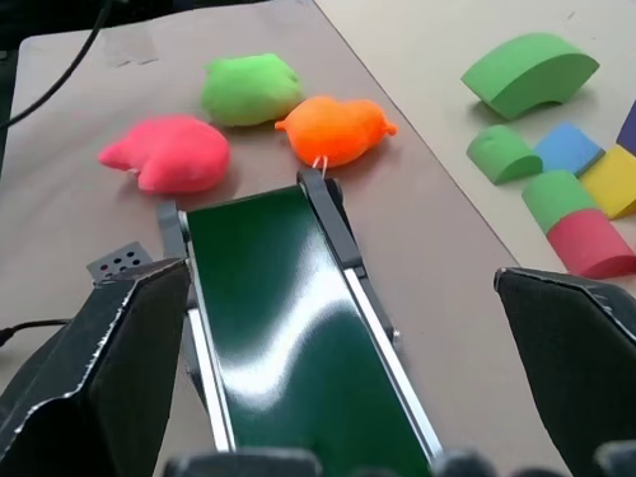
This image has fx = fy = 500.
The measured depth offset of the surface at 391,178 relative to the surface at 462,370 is 0.127 meters.
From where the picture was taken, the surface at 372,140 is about 0.424 meters away.
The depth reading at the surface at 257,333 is 0.254 meters.
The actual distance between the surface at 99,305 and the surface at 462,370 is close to 0.264 meters.
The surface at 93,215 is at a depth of 0.402 meters.
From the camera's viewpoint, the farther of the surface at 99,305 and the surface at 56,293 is the surface at 56,293.
